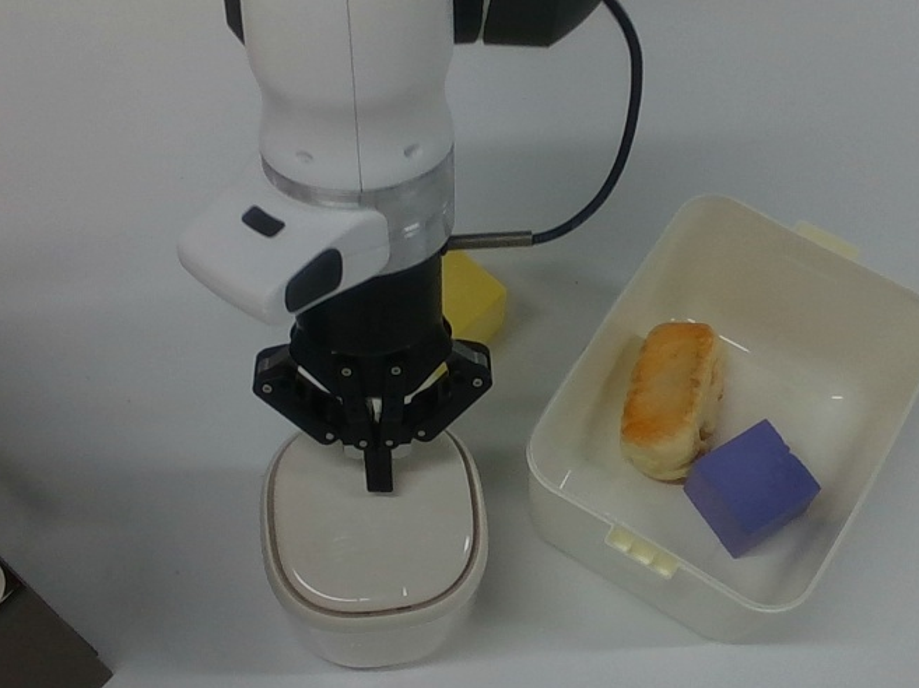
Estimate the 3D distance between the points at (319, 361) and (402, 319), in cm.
6.7
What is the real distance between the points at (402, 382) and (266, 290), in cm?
13.6
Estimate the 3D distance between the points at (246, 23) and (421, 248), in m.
0.126
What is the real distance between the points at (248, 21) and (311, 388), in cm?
22.9
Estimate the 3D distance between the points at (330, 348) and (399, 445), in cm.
9.8
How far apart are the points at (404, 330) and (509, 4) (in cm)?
15.9
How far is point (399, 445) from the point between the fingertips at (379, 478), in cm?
4.4
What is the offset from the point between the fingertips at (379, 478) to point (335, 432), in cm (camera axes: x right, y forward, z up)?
-2.2, -4.4, 2.9
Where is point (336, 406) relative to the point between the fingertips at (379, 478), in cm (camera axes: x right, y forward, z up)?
-2.2, -3.3, 4.3
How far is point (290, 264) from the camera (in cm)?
52.6
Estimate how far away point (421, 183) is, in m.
0.543
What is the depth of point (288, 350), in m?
0.641
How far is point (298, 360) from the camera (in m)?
0.641
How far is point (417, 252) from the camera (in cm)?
56.7
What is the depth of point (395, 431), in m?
0.677
